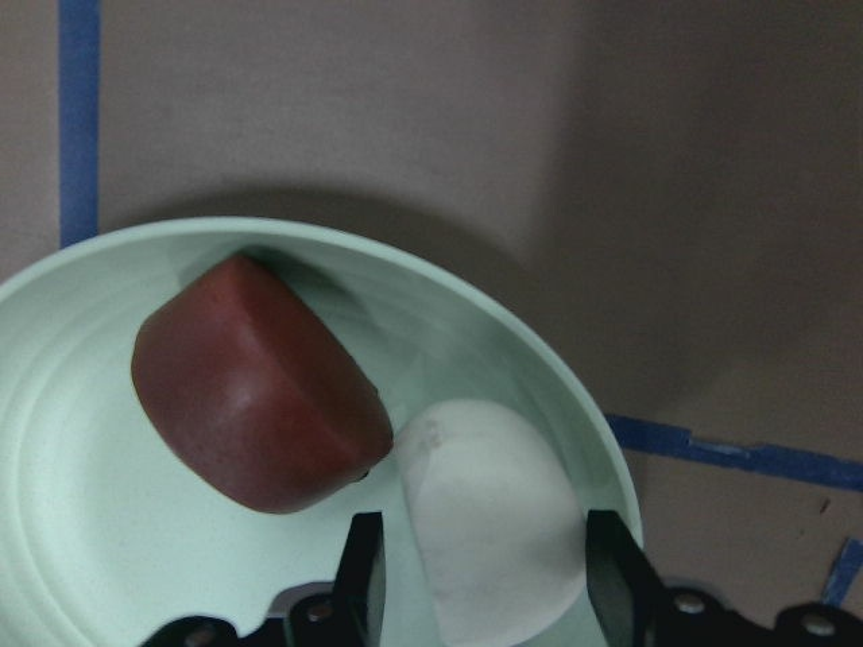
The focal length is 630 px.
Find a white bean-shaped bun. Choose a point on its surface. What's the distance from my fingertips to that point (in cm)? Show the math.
Where the fingertips would meet: at (483, 550), depth ~ 16.0 cm
White bean-shaped bun: at (492, 541), depth ~ 14.7 cm
Ahead = object depth - fingertip depth = 14.7 - 16.0 = -1.3 cm
Right of the fingertips ~ 0.1 cm
Down from the fingertips ~ -0.7 cm
Total distance = sqrt(ahead**2 + right**2 + down**2) = sqrt((-1.3)**2 + 0.1**2 + (-0.7)**2) = 1.5 cm
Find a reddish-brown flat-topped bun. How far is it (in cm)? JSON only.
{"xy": [258, 391], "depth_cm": 13.3}
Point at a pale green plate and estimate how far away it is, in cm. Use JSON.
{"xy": [68, 541], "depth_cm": 19.1}
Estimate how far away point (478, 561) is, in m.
0.148
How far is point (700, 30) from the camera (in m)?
0.147
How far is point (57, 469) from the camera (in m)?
0.182
